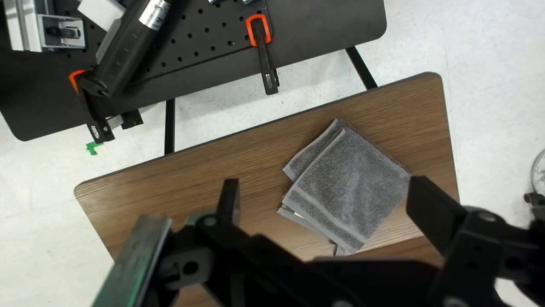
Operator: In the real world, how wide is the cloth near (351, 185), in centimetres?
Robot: Around 19.6 cm.
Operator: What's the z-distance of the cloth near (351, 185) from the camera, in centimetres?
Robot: Around 52.5 cm.
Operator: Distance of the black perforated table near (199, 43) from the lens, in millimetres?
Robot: Around 459 mm.
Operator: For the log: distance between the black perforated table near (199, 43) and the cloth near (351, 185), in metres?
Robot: Around 0.329 m.
